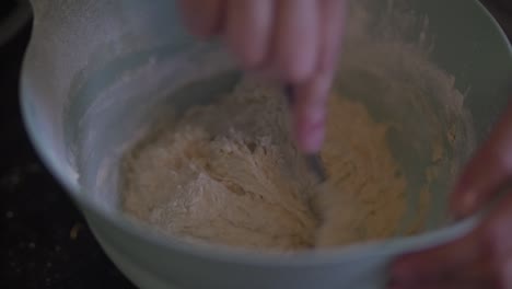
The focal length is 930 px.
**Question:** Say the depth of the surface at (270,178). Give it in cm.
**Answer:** It's roughly 49.7cm from the lens.

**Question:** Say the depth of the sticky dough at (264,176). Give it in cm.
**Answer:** It's roughly 49.6cm from the lens.

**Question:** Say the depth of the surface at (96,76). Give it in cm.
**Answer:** It's roughly 46.7cm from the lens.

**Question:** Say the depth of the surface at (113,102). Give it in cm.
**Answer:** It's roughly 48.9cm from the lens.

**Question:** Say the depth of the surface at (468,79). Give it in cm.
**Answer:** It's roughly 44.0cm from the lens.

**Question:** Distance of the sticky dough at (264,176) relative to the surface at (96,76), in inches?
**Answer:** They're about 4.1in apart.

